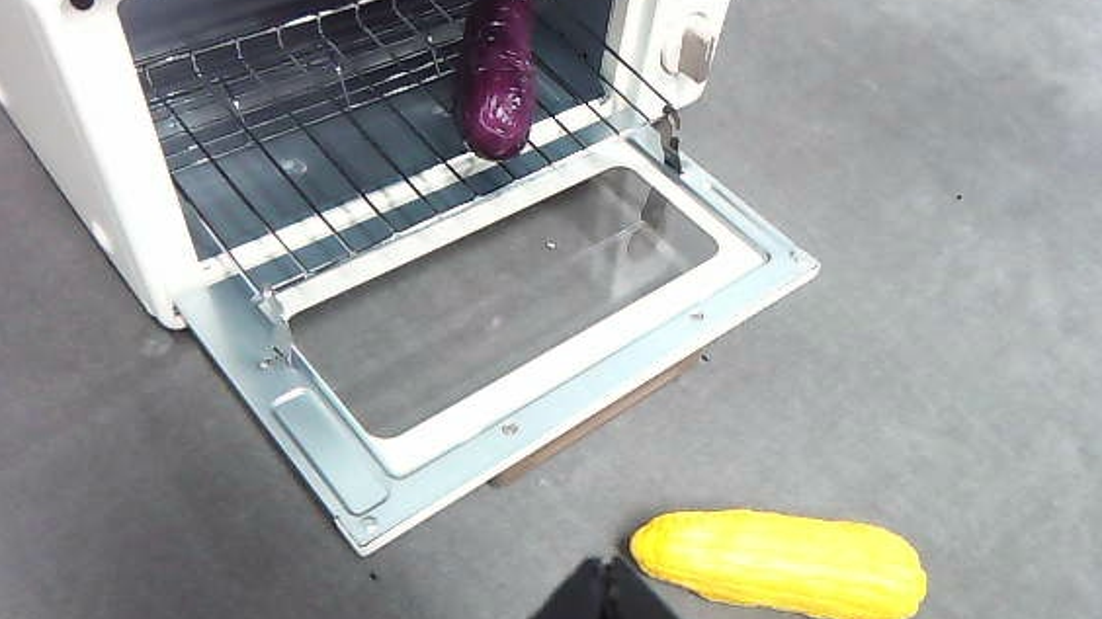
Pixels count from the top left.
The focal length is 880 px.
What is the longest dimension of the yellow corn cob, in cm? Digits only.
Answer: 14
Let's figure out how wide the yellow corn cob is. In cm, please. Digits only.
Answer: 4
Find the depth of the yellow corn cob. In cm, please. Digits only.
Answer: 39
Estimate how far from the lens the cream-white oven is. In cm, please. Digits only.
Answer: 32
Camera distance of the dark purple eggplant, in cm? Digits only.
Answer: 48
